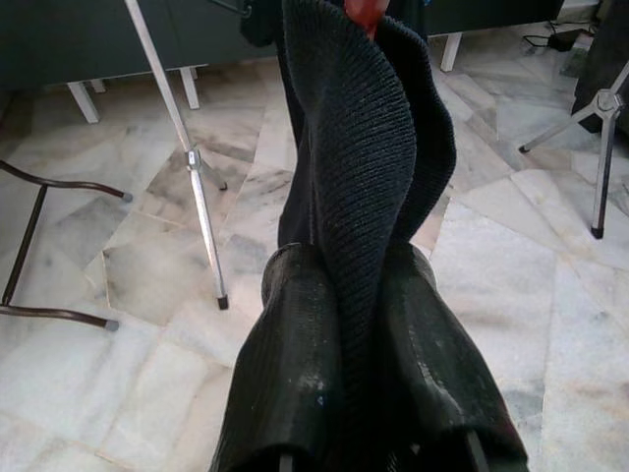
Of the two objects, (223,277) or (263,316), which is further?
(223,277)

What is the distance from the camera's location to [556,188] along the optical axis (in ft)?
4.127

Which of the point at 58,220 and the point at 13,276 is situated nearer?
the point at 13,276

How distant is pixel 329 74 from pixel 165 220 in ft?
3.825

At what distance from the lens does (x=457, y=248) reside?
1100mm

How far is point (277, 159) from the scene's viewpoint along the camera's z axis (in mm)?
1326

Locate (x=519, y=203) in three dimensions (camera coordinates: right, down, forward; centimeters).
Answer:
(61.1, -9.3, 121.4)

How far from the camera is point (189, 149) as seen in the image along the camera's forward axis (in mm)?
857

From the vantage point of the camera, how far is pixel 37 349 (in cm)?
90.1

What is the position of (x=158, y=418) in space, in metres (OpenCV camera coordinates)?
(-0.329, 0.380, 0.816)

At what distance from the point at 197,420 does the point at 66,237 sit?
656 mm

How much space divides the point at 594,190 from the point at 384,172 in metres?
1.465

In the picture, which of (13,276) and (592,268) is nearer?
(13,276)

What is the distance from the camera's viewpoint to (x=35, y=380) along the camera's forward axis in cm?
85.9

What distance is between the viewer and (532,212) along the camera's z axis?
1.188 m

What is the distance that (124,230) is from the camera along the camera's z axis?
1124 millimetres

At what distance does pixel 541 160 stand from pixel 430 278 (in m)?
1.485

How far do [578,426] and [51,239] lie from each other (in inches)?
53.60

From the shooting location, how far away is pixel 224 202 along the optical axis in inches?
47.26

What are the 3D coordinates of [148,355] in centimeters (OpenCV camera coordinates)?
(-38.3, 27.4, 89.5)

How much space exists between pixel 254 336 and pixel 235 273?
0.999 meters

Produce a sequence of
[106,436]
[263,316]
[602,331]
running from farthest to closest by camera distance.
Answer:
[602,331] > [106,436] > [263,316]

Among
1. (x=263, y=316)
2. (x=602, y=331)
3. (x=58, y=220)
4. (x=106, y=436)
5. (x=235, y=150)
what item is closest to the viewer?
(x=263, y=316)
